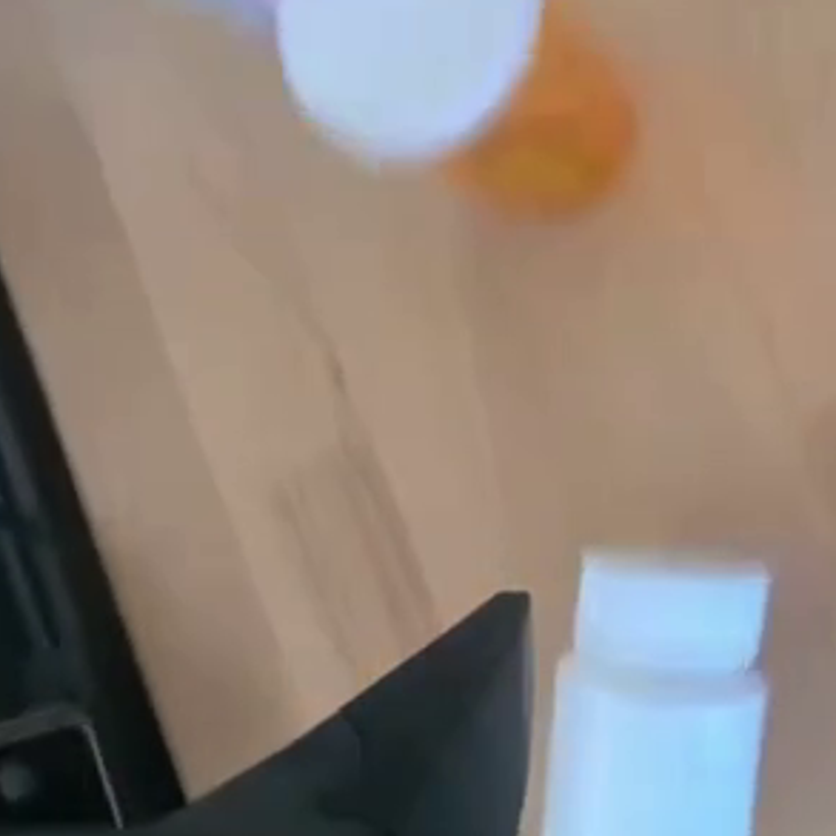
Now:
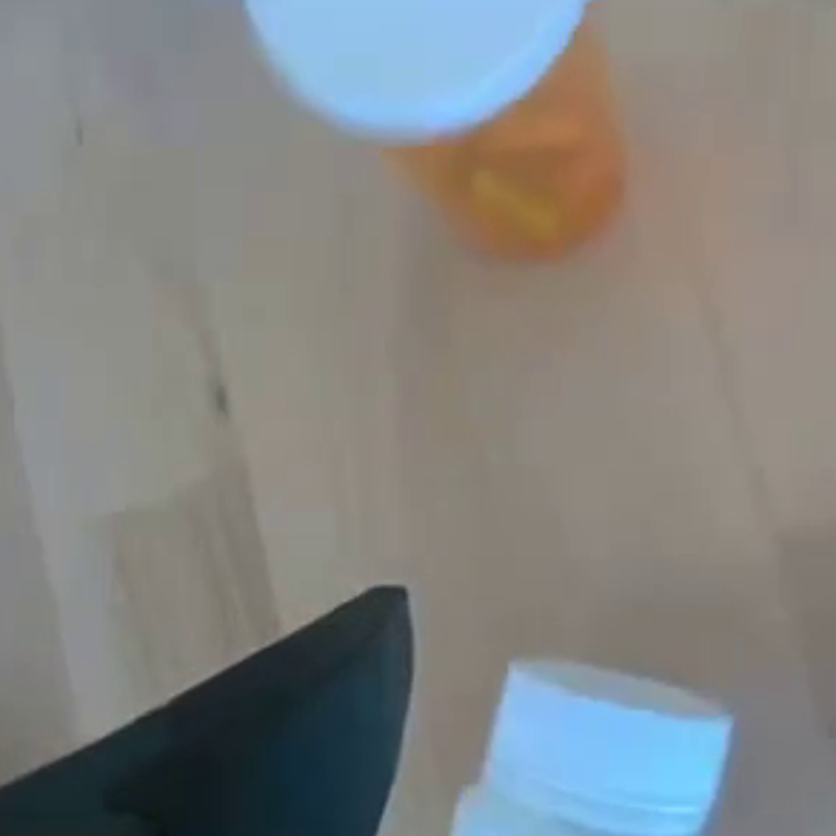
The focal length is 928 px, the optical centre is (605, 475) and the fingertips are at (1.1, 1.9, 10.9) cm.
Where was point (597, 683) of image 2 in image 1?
[660, 564]
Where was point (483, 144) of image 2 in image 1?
[497, 129]
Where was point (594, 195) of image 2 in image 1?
[604, 151]
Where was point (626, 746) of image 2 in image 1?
[682, 607]
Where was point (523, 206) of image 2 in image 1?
[549, 162]
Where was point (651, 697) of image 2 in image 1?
[701, 572]
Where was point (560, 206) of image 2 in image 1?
[577, 162]
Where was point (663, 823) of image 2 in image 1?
[720, 659]
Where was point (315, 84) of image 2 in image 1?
[348, 120]
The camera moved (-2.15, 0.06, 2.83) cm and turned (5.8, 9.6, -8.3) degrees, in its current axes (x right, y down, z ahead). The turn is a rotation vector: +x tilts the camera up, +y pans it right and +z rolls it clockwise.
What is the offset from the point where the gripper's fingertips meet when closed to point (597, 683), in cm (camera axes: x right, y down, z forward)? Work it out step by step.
Match in image 1: (660, 564)
Lens distortion: small
Corrected for the turn = (660, 564) rotated by (-5.8, -9.6, 8.3) degrees = (483, 656)
Parallax in x = 483 - 597 = -114 px
Pixels from centre = 483 - 605 = -122 px
Depth = (focal length · move right - pixels from centre · move ahead) / parallax = (928 · (-2.15) - (-122) · 2.83) / (-114) = (-1995.2 - (-345.26)) / (-114) = -1649.94 / (-114) = 14.5 cm
Right of the camera = (x - centre x) · depth / focal length = (597 - 605) · 14.5 / 928 = -0.1 cm
Down from the camera = (y - centre y) · depth / focal length = (683 - 475) · 14.5 / 928 = 3.2 cm
Offset = (right, down, depth) - fingertips = (-0.1, 3.2, 14.5) - (1.1, 1.9, 10.9) = (-1.2, 1.3, 3.6) cm
Would the fingertips close on that exact spot? no
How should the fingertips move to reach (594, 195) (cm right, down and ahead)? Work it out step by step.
Match in image 1: (604, 151)
Lens distortion: small
Corrected for the turn = (604, 151) rotated by (-5.8, -9.6, 8.3) degrees = (489, 242)
Parallax in x = 489 - 594 = -105 px
Pixels from centre = 489 - 605 = -116 px
Depth = (focal length · move right - pixels from centre · move ahead) / parallax = (928 · (-2.15) - (-116) · 2.83) / (-105) = (-1995.2 - (-328.28)) / (-105) = -1666.92 / (-105) = 15.9 cm
Right of the camera = (x - centre x) · depth / focal length = (594 - 605) · 15.9 / 928 = -0.2 cm
Down from the camera = (y - centre y) · depth / focal length = (195 - 475) · 15.9 / 928 = -4.8 cm
Offset = (right, down, depth) - fingertips = (-0.2, -4.8, 15.9) - (1.1, 1.9, 10.9) = (-1.3, -6.7, 5.0) cm
Would the fingertips close on that exact spot? no
